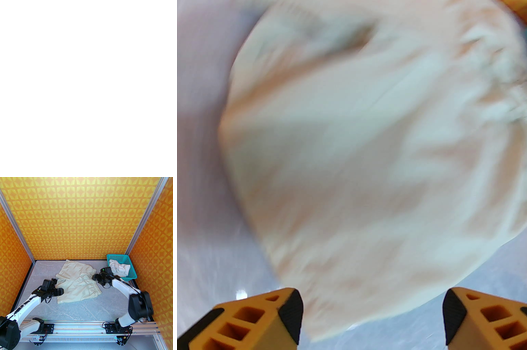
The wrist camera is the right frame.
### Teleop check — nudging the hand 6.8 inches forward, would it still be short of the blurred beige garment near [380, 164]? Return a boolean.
False

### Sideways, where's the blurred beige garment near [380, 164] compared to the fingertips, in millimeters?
Right by 22 millimeters

